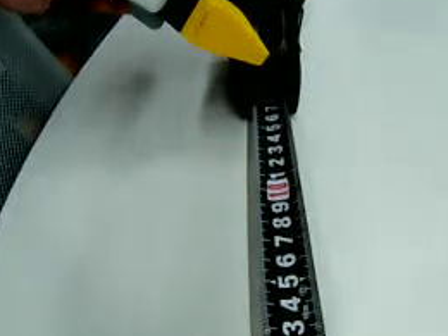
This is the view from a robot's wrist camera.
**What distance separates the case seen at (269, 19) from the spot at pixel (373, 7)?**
about 20.5 cm

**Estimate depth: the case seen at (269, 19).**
about 21.1 cm

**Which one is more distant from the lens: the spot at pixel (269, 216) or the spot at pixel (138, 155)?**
the spot at pixel (138, 155)

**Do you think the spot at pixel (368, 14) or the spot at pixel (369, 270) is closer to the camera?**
the spot at pixel (369, 270)

